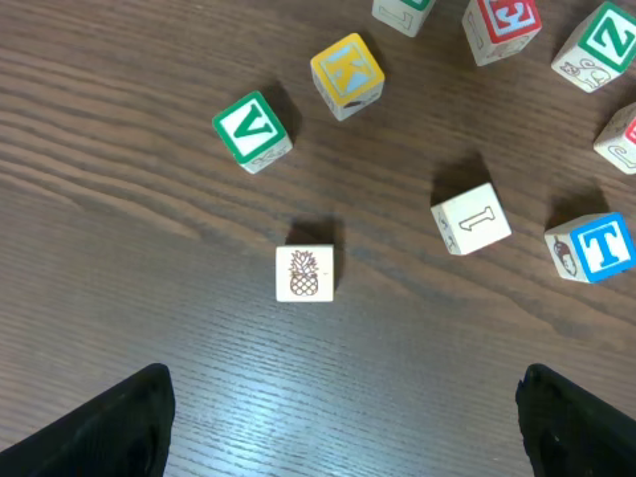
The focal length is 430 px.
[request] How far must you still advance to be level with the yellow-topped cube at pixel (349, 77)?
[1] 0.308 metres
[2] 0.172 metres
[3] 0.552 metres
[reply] 2
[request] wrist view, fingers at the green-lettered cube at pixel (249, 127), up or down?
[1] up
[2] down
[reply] 1
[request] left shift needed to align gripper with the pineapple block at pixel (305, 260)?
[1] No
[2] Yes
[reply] 2
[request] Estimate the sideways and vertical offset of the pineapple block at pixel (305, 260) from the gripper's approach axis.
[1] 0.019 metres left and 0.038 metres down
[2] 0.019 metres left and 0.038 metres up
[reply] 1
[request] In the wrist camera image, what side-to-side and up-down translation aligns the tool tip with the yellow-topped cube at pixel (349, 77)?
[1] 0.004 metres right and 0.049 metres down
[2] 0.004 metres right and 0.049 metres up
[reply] 2
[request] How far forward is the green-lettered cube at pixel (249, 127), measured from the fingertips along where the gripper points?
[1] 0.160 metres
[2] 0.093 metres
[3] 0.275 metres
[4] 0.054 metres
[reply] 1
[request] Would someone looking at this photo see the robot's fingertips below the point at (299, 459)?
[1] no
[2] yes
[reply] 1
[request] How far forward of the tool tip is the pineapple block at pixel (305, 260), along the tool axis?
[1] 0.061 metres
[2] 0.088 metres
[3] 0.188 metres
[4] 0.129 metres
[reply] 4
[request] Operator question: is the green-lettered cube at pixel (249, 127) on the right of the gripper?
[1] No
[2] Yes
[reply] 1
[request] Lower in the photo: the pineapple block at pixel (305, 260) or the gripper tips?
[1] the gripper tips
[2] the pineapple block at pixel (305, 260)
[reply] 1
